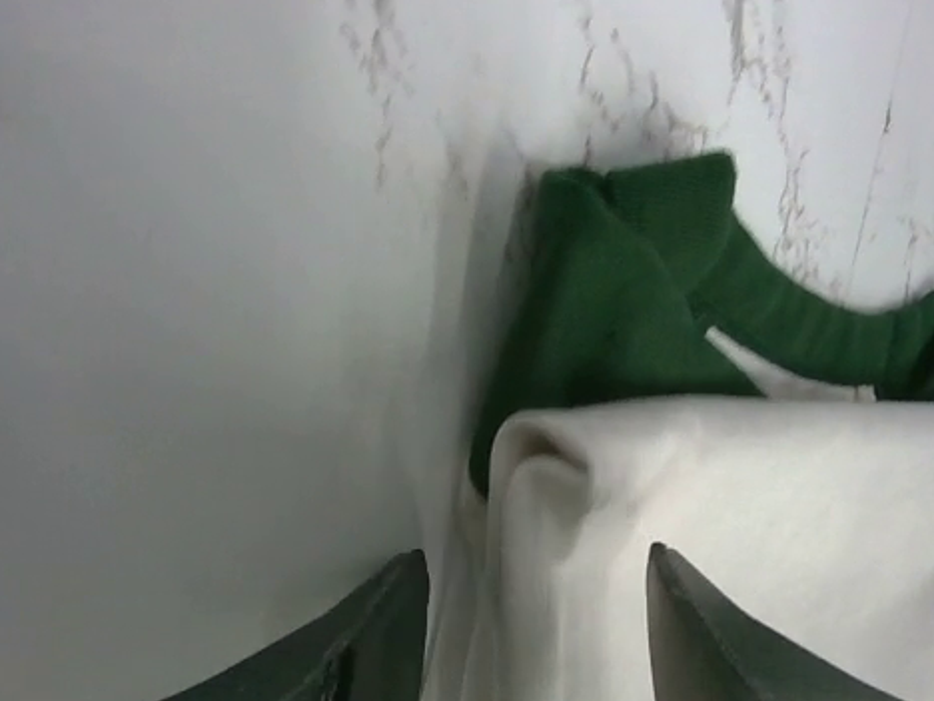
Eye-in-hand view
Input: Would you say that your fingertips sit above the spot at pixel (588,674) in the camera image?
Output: Yep
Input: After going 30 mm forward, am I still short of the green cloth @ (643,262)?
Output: Yep
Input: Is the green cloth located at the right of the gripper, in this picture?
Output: Yep
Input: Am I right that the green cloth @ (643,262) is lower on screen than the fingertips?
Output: Nope
